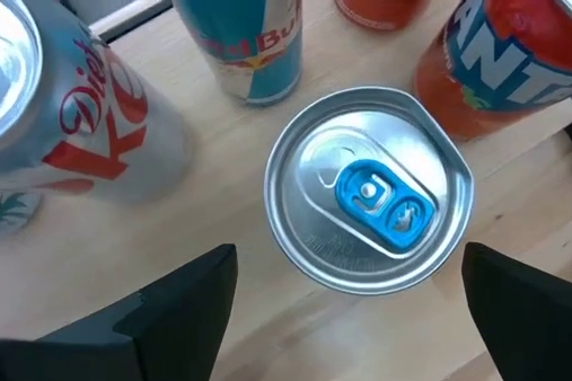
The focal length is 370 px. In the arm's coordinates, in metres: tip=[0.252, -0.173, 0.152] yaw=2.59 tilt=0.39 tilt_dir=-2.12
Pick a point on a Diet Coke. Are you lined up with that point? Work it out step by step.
Diet Coke: pixel (31, 113)
Spot straight below the gripper: (357, 263)
Error right in the image ≈ -0.090 m
Error up in the image ≈ 0.042 m
Image right, in the arm's axes = (cos(yaw), sin(yaw)) = (cos(2.59), sin(2.59)) = (-0.852, 0.524)
Image up, in the arm's axes = (-sin(yaw), cos(yaw)) = (-0.524, -0.852)
Move = error right · image right + error up · image up = -0.090 · (-0.852, 0.524) + 0.042 · (-0.524, -0.852) = (0.055, -0.083) m
New position = tip + move = (0.252, -0.173) + (0.055, -0.083) = (0.307, -0.256) m
Distance to move = √(0.055² + (-0.083)²) = 0.100 m
Lined up (within 0.02 m)? 0.100 ≥ 0.02, so no
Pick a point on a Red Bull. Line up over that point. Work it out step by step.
Red Bull: pixel (246, 46)
Spot straight below the gripper: (357, 263)
Error right in the image ≈ -0.041 m
Error up in the image ≈ 0.080 m
Image right, in the arm's axes = (cos(yaw), sin(yaw)) = (cos(2.59), sin(2.59)) = (-0.852, 0.524)
Image up, in the arm's axes = (-sin(yaw), cos(yaw)) = (-0.524, -0.852)
Move = error right · image right + error up · image up = -0.041 · (-0.852, 0.524) + 0.080 · (-0.524, -0.852) = (-0.007, -0.090) m
New position = tip + move = (0.252, -0.173) + (-0.007, -0.090) = (0.245, -0.263) m
Distance to move = √((-0.007)² + (-0.090)²) = 0.090 m
Lined up before moving (within 0.02 m)? 0.090 ≥ 0.02, so no
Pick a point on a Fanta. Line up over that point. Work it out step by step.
Fanta: pixel (527, 56)
Spot straight below the gripper: (357, 263)
Error right in the image ≈ 0.062 m
Error up in the image ≈ 0.070 m
Image right, in the arm's axes = (cos(yaw), sin(yaw)) = (cos(2.59), sin(2.59)) = (-0.852, 0.524)
Image up, in the arm's axes = (-sin(yaw), cos(yaw)) = (-0.524, -0.852)
Move = error right · image right + error up · image up = 0.062 · (-0.852, 0.524) + 0.070 · (-0.524, -0.852) = (-0.090, -0.027) m
New position = tip + move = (0.252, -0.173) + (-0.090, -0.027) = (0.162, -0.200) m
Distance to move = √((-0.090)² + (-0.027)²) = 0.094 m
Lined up before moving (within 0.02 m)? 0.094 ≥ 0.02, so no
